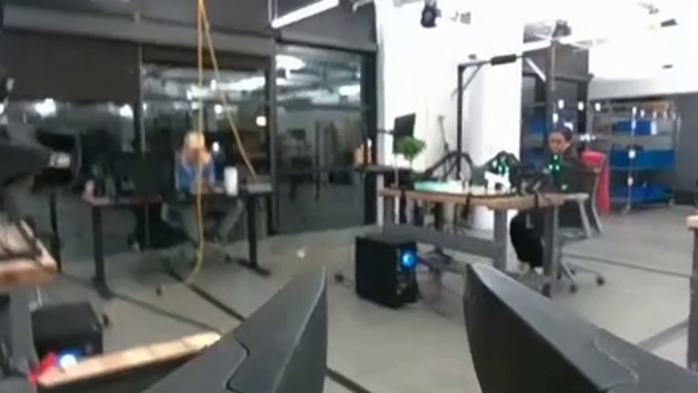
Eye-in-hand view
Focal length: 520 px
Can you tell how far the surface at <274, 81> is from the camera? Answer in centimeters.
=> 501.1 centimeters
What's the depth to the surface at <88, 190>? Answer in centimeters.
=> 374.9 centimeters
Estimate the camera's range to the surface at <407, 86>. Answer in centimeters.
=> 531.0 centimeters
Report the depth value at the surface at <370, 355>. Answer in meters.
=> 2.773 meters
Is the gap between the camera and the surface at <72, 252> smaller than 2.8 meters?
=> no
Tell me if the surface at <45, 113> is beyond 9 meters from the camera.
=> no
